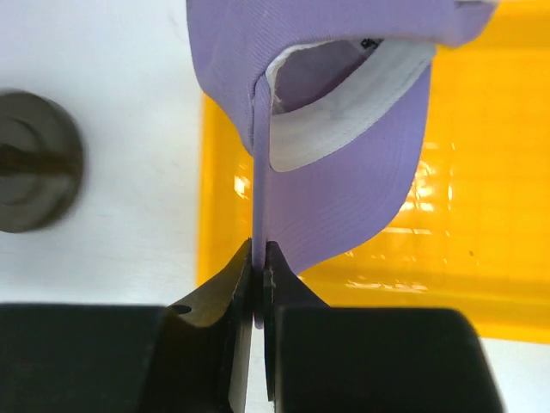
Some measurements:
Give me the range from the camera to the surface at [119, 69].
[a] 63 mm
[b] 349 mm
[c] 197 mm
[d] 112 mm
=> [b] 349 mm
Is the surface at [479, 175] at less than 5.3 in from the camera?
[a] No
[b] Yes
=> [a] No
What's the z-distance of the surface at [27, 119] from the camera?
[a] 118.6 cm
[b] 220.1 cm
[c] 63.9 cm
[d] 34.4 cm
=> [d] 34.4 cm
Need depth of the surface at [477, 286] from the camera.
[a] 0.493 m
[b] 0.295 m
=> [b] 0.295 m
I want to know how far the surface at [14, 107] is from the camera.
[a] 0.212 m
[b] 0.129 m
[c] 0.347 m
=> [c] 0.347 m
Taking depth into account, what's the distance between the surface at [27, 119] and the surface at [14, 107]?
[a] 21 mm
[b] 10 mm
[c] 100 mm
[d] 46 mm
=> [a] 21 mm
